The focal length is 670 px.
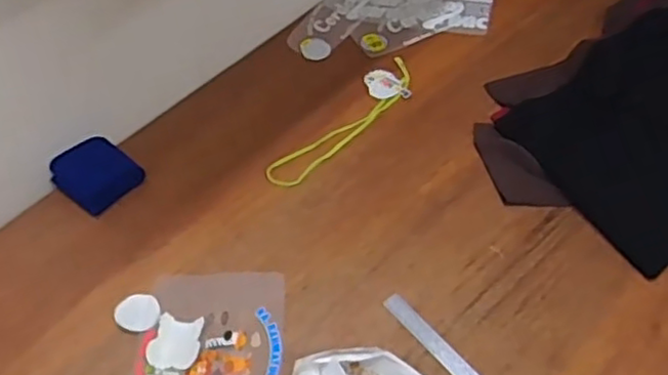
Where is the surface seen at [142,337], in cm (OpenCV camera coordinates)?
(-26.0, 20.4, 91.2)

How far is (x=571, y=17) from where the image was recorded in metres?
1.279

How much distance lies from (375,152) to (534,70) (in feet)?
1.103

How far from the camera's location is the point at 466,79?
3.949ft

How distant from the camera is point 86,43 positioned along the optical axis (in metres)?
1.121

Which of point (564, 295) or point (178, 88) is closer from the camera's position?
point (564, 295)

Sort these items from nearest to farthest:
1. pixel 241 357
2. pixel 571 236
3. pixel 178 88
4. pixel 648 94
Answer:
1. pixel 241 357
2. pixel 571 236
3. pixel 648 94
4. pixel 178 88

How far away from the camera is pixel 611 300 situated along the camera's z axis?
0.913 meters

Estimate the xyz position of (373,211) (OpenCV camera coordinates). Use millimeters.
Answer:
(60, 37, 1024)

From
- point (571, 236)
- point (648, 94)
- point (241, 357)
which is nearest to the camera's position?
point (241, 357)

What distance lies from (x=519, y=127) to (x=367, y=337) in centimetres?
46.3

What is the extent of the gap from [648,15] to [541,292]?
20.93 inches

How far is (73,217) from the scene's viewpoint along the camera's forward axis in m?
1.070

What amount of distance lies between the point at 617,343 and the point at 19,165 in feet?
3.098

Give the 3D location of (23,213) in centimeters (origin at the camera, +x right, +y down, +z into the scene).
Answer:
(-52.0, 4.4, 112.1)

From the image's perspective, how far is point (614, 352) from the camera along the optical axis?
86.3 centimetres

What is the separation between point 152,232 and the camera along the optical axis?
103.9 cm

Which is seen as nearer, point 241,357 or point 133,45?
point 241,357

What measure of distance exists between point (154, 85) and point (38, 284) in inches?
16.19

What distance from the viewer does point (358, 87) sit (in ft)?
3.981

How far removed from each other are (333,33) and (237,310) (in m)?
0.624

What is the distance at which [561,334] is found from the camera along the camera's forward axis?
0.891 meters
